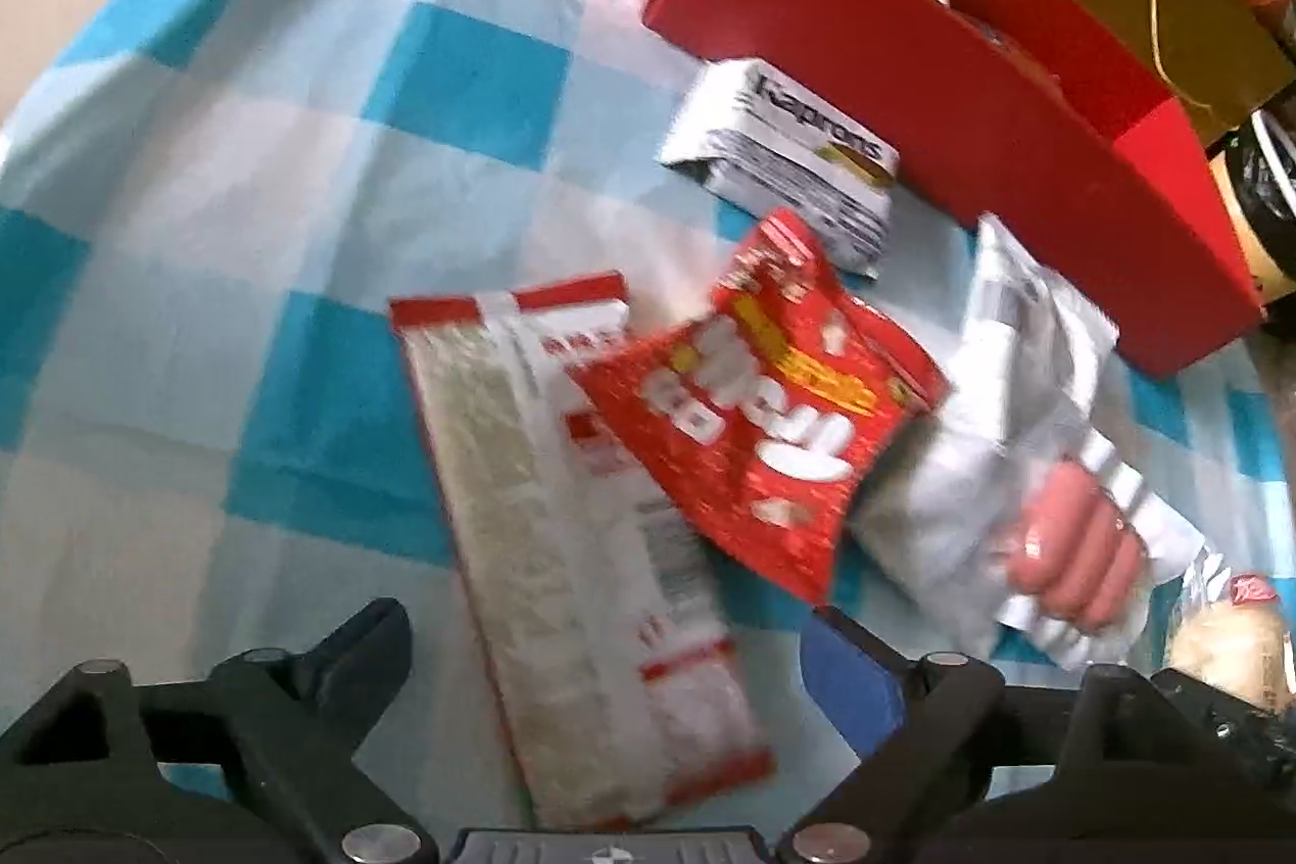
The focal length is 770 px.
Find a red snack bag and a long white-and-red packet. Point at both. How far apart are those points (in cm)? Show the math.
Red snack bag: at (767, 418), depth ≈ 18.8 cm
Long white-and-red packet: at (573, 550), depth ≈ 16.9 cm
Offset in the image plane ≈ 5.6 cm
Depth offset = 18.8 - 16.9 = 1.9 cm
Distance = √(offset in the image plane² + depth offset²) = √(5.6² + 1.9²) = 5.9 cm
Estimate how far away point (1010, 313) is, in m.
0.223
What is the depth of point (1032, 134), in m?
0.222
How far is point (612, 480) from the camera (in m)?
0.177
